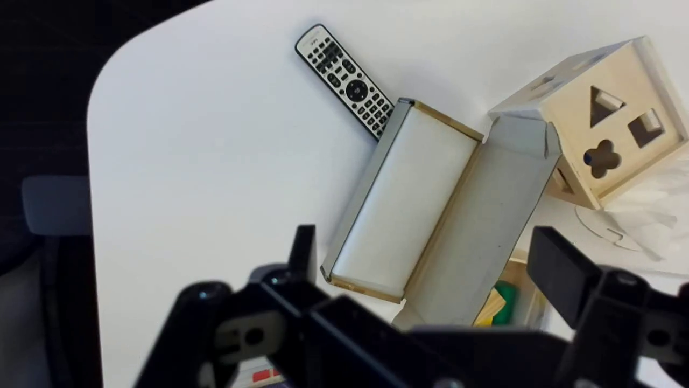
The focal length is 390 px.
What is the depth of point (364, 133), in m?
0.565
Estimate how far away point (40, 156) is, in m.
1.296
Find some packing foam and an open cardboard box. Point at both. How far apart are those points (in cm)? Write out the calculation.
Packing foam: pixel (406, 202), depth ≈ 53.6 cm
Open cardboard box: pixel (484, 215), depth ≈ 49.9 cm
Difference in the image plane ≈ 9.4 cm
Depth difference = 53.6 − 49.9 = 3.7 cm
Straight-line distance = √(difference in the image plane² + depth difference²) = √(9.4² + 3.7²) = 10.1 cm
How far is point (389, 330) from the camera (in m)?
0.087
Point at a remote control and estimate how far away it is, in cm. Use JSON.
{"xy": [350, 85], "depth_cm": 53.8}
